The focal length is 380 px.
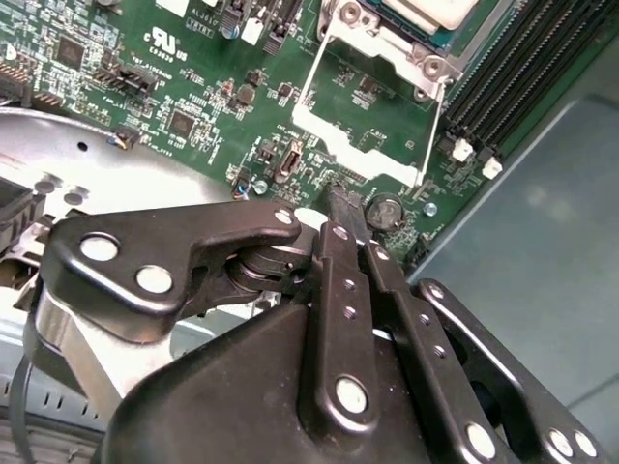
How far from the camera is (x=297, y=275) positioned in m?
0.116

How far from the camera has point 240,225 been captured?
0.099 metres

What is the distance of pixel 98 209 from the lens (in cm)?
24.0

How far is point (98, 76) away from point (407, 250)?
19.8 cm

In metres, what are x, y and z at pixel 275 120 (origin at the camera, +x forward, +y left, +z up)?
(0.200, 0.017, 0.057)

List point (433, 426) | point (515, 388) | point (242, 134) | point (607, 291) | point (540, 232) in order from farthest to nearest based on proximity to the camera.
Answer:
point (242, 134)
point (540, 232)
point (607, 291)
point (515, 388)
point (433, 426)

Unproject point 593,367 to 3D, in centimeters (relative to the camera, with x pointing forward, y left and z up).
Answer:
(13.0, -9.8, -4.7)

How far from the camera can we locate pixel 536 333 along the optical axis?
154 millimetres

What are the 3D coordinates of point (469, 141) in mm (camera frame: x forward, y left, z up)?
(192, -81, 44)

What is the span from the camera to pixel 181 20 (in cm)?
17.4

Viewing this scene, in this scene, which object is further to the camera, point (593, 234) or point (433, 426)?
point (593, 234)

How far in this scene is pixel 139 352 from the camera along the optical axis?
6.7 cm

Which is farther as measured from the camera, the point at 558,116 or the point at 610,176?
the point at 558,116

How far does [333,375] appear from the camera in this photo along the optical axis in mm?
64

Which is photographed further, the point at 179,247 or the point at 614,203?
the point at 614,203

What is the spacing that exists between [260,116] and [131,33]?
0.229ft

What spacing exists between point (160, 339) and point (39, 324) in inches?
0.97

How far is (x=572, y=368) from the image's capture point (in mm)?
136

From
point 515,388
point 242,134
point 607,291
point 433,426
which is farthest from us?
point 242,134

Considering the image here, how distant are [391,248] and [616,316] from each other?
128mm

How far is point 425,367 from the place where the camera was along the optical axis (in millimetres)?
80

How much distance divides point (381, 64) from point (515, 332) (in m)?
0.137

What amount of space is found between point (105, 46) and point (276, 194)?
0.111m
